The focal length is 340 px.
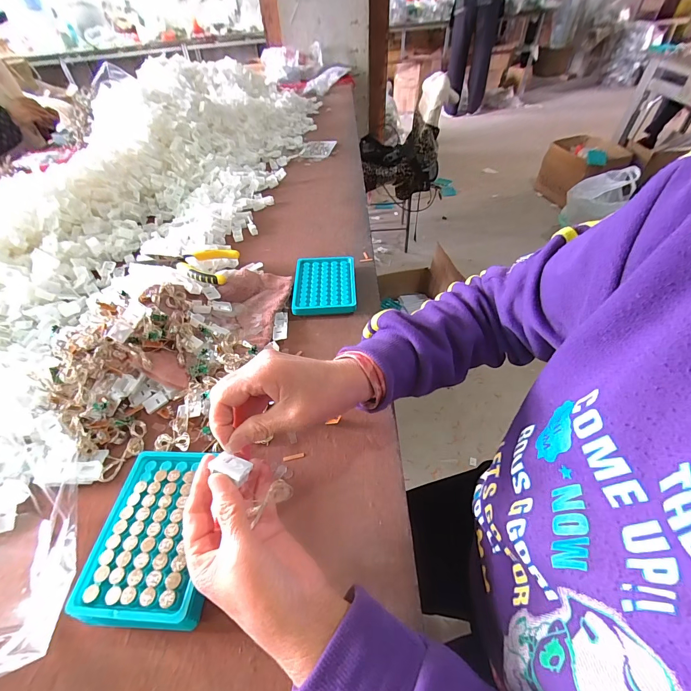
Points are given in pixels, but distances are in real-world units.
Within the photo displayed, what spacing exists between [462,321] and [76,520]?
41.9 centimetres

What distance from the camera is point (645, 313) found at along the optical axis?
0.202 meters

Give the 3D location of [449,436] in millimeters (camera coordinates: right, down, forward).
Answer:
(360, 320, 1187)

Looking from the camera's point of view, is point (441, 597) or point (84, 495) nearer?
point (84, 495)

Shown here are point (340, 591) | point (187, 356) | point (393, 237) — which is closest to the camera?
point (340, 591)

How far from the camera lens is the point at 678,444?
0.172 m

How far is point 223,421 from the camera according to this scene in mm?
240

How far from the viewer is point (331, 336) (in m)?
0.482

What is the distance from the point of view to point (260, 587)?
0.197 metres

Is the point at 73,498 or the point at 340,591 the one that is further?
the point at 73,498

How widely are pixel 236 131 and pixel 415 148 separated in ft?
2.892

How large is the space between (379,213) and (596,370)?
7.034 ft

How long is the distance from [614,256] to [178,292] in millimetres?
501

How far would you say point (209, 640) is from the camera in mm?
248

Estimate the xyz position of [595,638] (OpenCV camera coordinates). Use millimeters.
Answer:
(132, 156, 179)

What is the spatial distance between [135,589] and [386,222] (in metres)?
2.254

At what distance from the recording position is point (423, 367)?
0.306m

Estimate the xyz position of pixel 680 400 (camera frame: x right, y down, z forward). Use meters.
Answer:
(0.164, 0.028, 0.173)

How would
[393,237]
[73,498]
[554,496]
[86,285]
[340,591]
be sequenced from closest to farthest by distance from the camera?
[554,496] < [340,591] < [73,498] < [86,285] < [393,237]

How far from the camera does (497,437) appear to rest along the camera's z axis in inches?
46.41

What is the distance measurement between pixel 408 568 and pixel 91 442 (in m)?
0.352

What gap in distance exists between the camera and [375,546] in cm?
28.9

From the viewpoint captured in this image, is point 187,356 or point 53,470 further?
point 187,356
